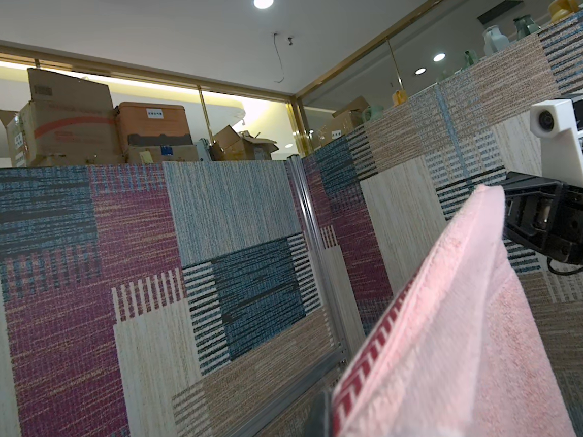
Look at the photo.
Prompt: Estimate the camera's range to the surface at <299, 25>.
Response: About 2.213 meters.

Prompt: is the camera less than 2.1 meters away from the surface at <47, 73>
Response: Yes

